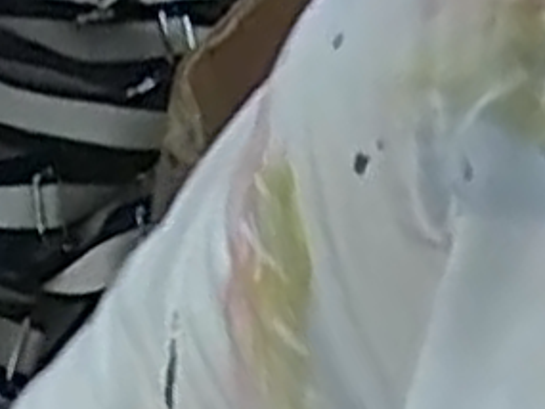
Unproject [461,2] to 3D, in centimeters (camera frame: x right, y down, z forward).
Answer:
(3.3, -3.5, 25.7)

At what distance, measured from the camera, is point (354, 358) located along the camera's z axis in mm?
283

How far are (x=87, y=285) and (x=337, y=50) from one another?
0.585 m

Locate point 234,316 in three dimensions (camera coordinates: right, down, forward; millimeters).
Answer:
(-8, 24, 309)

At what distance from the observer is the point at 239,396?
31.4 centimetres

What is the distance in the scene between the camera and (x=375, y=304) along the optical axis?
27.7 cm

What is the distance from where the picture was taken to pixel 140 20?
3.031 feet

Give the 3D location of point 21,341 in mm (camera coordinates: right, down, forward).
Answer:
(-149, 82, 835)

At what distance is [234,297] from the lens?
1.014ft

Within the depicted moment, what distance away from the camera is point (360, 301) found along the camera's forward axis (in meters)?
0.279

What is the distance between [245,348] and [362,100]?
6.4 cm

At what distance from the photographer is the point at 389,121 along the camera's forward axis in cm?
27.0

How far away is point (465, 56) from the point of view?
256 mm

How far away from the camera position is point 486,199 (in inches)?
9.81
